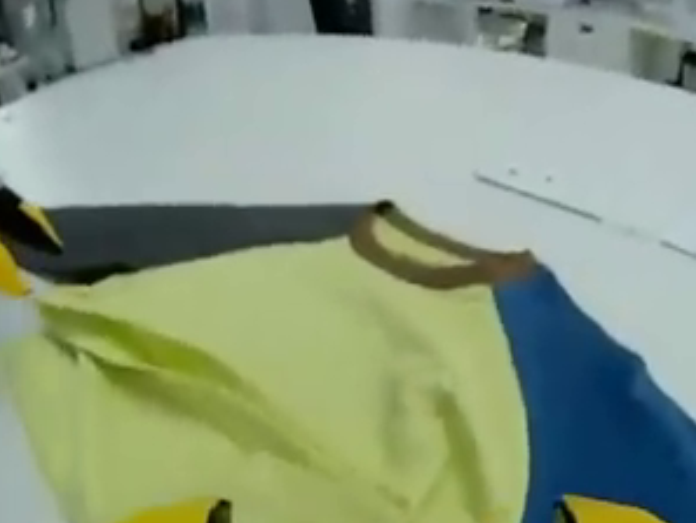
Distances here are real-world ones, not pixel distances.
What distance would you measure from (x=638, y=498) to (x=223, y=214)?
1.222 feet

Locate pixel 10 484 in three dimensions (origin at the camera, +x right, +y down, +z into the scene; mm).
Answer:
(-185, 115, 203)

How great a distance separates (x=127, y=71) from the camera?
131.6 centimetres

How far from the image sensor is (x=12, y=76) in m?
4.319

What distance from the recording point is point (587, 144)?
50.6 centimetres

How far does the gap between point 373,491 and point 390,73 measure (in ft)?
2.545

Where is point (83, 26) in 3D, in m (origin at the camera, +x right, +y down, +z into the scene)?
(-3.188, -2.795, 4.841)

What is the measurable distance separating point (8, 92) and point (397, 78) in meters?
5.448

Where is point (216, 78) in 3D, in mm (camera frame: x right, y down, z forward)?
(-275, -378, 957)

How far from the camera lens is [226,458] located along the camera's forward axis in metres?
0.214

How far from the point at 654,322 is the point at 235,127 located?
0.554 meters

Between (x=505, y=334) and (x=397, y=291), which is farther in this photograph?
(x=397, y=291)

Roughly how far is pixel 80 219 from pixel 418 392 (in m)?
0.401

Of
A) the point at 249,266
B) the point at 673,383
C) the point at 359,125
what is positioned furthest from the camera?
the point at 359,125

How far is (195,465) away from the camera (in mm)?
212

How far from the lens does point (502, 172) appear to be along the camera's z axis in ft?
1.470

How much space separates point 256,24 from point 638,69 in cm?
252.0

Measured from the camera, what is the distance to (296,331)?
0.286 metres

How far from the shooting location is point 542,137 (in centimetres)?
52.8

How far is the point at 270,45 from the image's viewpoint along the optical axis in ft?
4.132

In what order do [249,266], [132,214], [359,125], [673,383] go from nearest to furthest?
[673,383] → [249,266] → [132,214] → [359,125]

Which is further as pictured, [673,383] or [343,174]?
[343,174]

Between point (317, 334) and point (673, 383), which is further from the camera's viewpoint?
point (317, 334)
